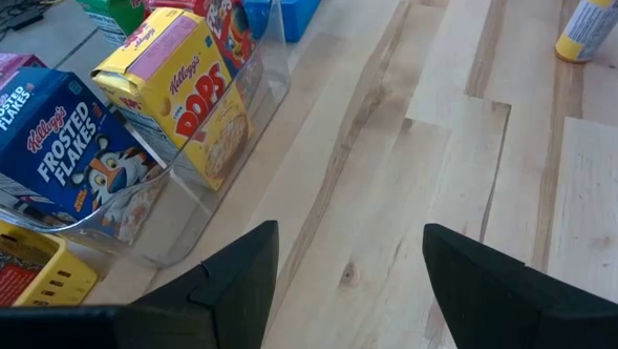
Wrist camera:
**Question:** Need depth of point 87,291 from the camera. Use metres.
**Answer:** 0.267 meters

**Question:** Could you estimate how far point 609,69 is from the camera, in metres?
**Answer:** 0.306 meters

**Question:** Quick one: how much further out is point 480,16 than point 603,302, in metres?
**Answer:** 0.312 meters

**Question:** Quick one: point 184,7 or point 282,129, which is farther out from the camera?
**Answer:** point 282,129

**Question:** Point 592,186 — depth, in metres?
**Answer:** 0.251 meters

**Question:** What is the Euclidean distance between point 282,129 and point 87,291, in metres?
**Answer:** 0.208 meters

